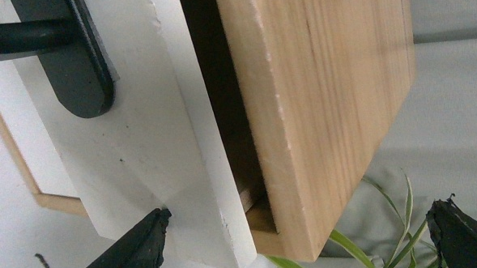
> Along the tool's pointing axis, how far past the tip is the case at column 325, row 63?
Around 3.6 centimeters.
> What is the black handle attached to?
The white front panel
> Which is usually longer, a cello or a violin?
A cello
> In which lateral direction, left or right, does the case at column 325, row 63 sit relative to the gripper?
Right.
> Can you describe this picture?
A close-up of a wooden box-like unit with a white front that has a black handle, with dark gripper fingers at the bottom edge.
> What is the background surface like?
It is a pale grey-white surface with some green leaf shapes on it.
